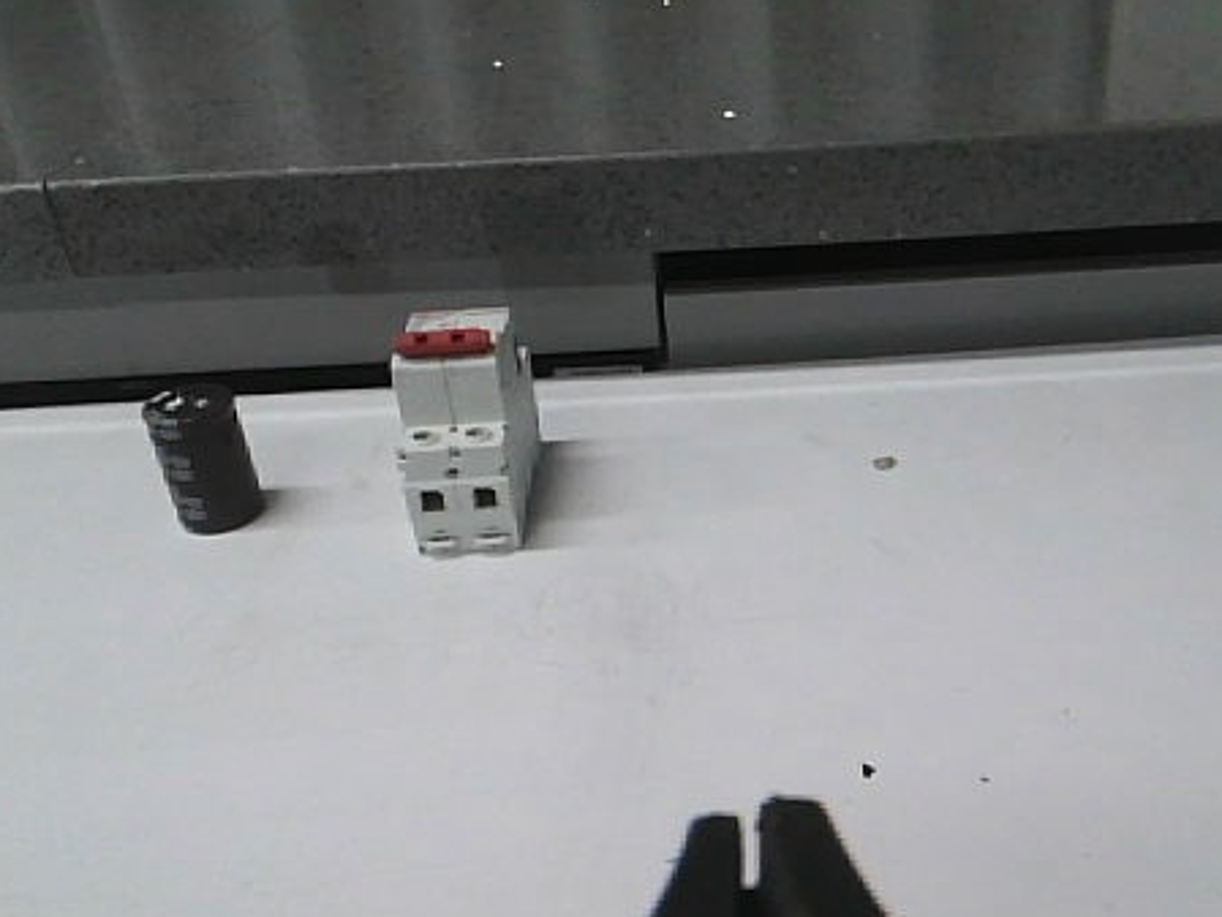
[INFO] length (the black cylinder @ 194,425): 5.2 cm
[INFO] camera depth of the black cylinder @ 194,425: 45.7 cm
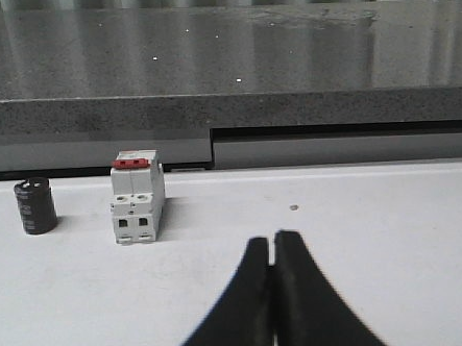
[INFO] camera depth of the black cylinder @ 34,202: 46.6 cm
